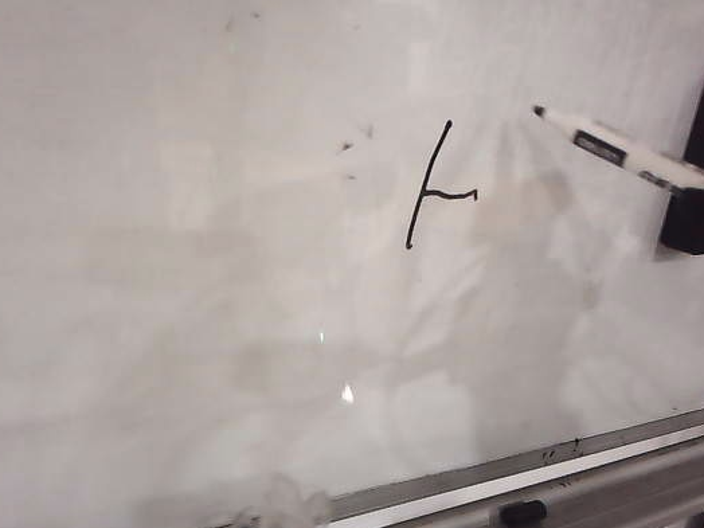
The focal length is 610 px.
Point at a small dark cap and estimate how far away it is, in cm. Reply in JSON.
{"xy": [521, 512], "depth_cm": 47.0}
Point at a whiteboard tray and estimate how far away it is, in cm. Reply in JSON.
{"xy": [626, 495], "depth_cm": 51.5}
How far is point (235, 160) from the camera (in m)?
0.29
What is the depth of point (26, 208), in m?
0.25
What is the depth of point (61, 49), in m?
0.24
